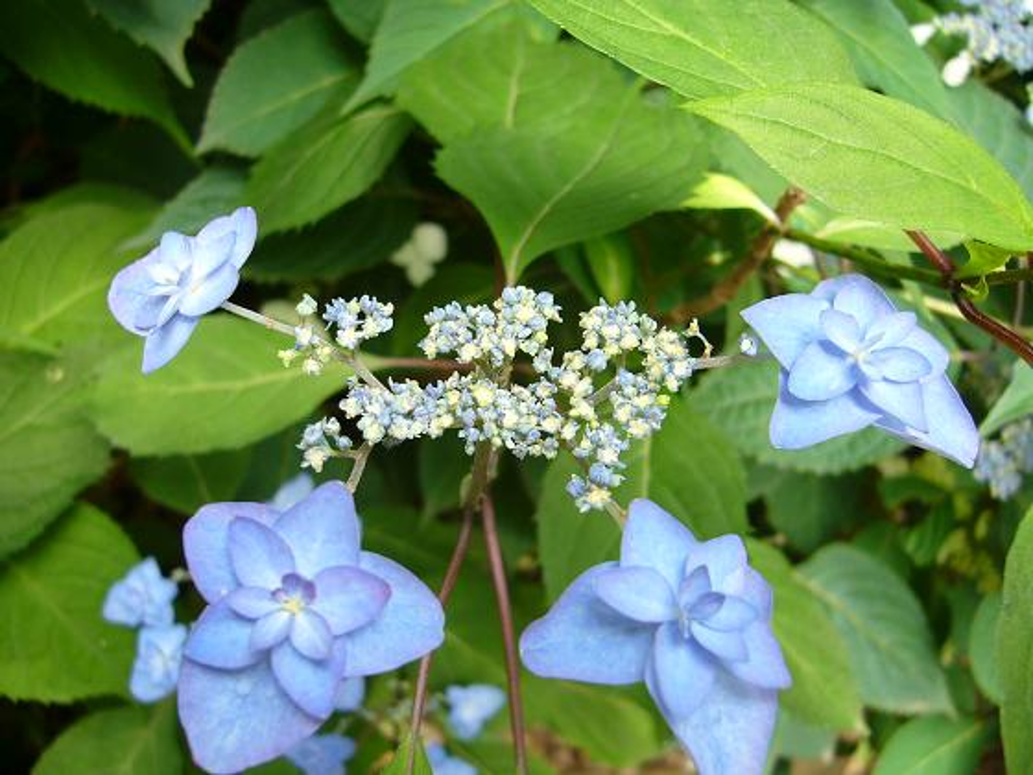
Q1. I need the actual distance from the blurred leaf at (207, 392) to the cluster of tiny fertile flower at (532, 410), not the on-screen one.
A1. My estimate is 0.141 meters.

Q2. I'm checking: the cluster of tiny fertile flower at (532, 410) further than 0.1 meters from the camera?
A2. yep

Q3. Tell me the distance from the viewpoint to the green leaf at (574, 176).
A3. The camera is 0.384 meters from the green leaf at (574, 176).

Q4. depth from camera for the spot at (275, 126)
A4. 0.448 meters or so.

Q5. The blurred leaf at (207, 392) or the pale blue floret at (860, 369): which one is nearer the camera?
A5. The pale blue floret is the nearer one.

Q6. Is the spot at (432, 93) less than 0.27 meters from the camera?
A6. nope

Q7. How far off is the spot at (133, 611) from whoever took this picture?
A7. The spot at (133, 611) sits about 0.413 meters away.

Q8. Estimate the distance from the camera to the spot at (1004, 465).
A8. 0.430 meters from the camera.

